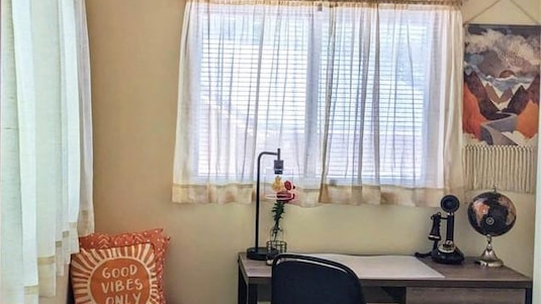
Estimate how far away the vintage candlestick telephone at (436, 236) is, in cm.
302.3
